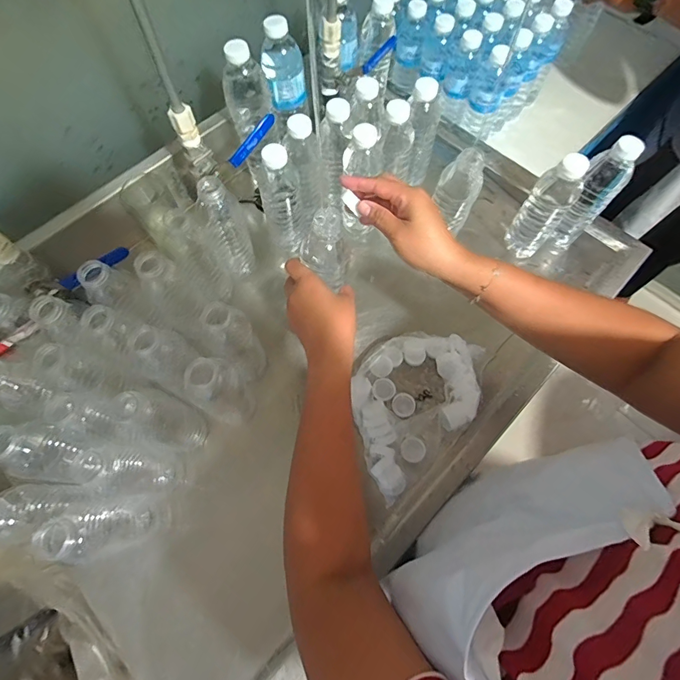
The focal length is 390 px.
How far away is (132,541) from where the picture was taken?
47.5 centimetres

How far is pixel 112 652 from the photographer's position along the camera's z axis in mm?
438

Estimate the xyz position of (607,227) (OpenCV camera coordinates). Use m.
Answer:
(0.435, -0.183, 0.633)

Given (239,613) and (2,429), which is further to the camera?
(239,613)

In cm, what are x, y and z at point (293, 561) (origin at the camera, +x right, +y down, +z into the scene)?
(-3.8, 18.1, 31.9)

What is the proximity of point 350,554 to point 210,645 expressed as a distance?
0.852ft

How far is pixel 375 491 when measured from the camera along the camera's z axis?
0.492 meters

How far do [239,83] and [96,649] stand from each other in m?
0.728

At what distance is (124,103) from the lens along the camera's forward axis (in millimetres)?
580

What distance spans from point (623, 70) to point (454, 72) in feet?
1.473

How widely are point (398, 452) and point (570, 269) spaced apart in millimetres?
400

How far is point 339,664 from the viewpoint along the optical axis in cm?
26.8

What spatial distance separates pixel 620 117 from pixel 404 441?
81.6cm

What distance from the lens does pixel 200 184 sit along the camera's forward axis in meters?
0.472

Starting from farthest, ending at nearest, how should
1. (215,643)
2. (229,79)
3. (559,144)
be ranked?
(559,144)
(229,79)
(215,643)

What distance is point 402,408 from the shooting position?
1.765ft

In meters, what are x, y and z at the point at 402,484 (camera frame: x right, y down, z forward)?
(0.078, 0.182, 0.492)

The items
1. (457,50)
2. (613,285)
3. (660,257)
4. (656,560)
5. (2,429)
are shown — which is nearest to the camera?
(656,560)

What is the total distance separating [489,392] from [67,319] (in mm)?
534

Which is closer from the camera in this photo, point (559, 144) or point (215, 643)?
point (215, 643)

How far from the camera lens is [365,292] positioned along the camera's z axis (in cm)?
59.5

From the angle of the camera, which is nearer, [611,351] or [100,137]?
[611,351]

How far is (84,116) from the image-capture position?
567 mm
